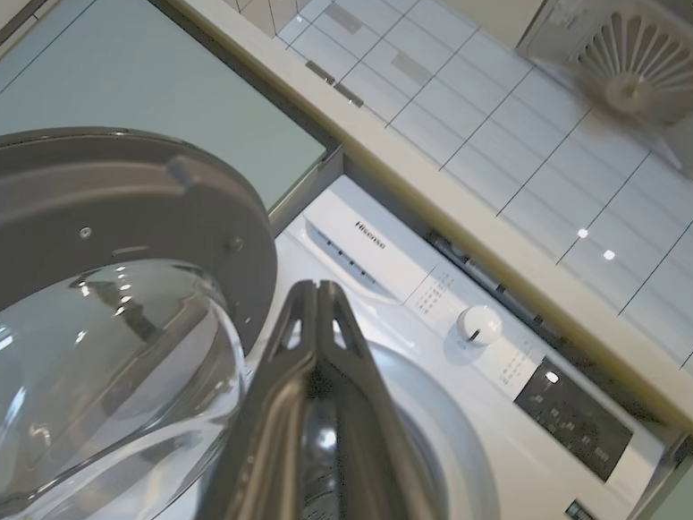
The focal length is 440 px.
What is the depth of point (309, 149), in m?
0.638
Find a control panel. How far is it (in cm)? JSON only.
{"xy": [569, 413], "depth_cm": 53.2}
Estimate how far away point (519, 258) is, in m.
0.527
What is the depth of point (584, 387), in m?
0.539
